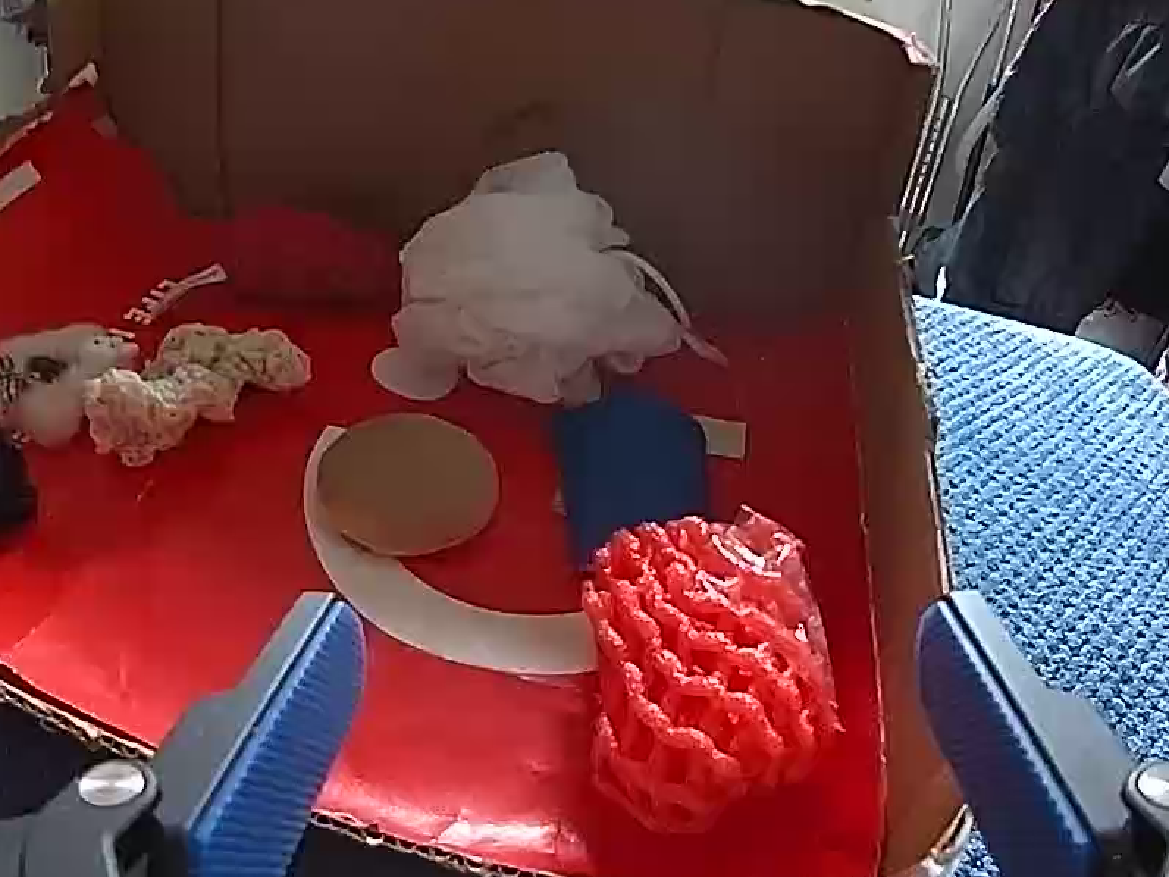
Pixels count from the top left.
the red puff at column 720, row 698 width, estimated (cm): 4.9
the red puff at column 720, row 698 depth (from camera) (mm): 171
